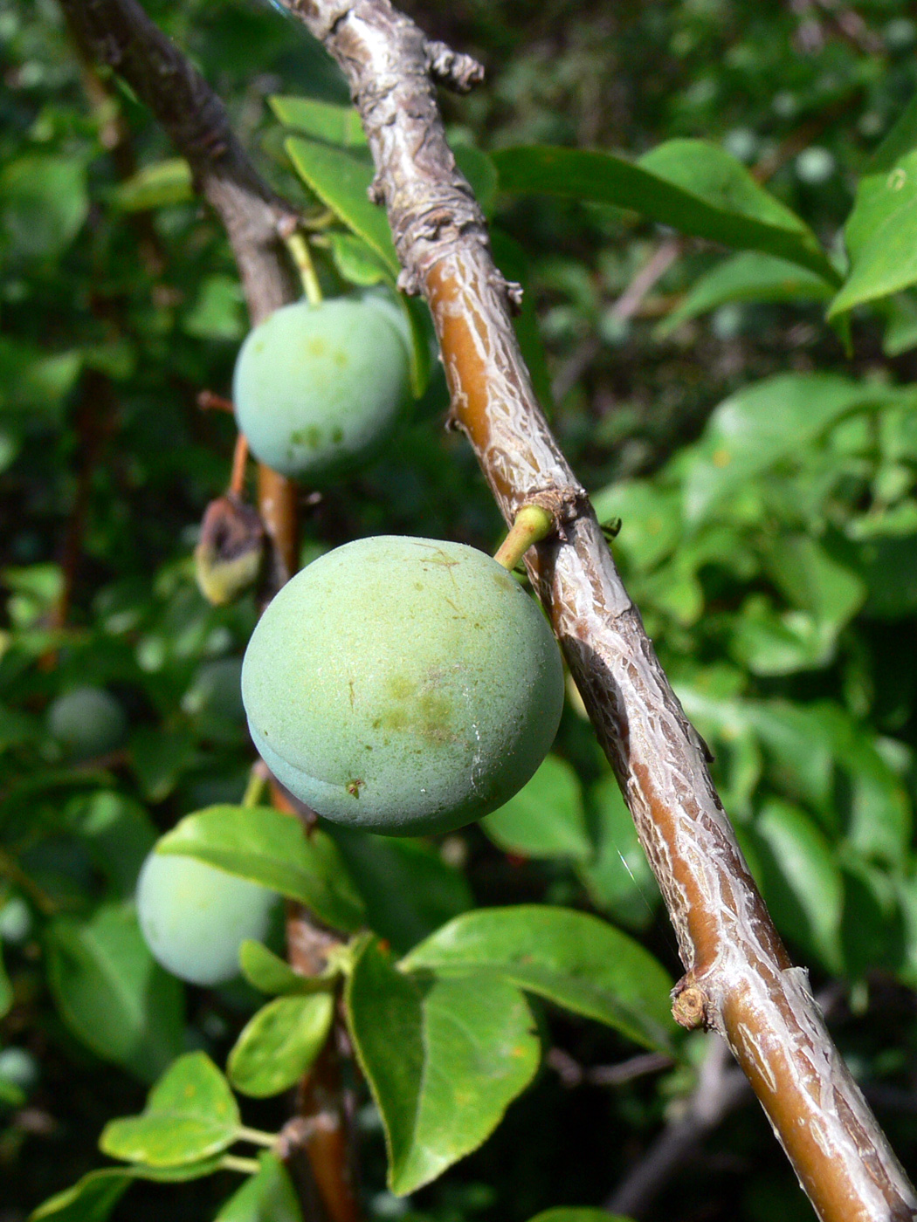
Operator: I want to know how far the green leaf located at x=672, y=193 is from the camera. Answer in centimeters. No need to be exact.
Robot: Maybe 21 centimeters.
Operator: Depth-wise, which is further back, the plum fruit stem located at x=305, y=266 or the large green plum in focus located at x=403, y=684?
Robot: The plum fruit stem is the farther one.
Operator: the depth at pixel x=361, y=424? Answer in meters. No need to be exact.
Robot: Around 0.21 meters.
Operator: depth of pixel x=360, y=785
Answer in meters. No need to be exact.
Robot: Looks like 0.15 meters.
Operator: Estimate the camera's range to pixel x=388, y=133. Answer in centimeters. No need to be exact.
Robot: The depth is 17 centimeters.
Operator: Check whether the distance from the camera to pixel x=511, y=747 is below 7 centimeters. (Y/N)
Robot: N
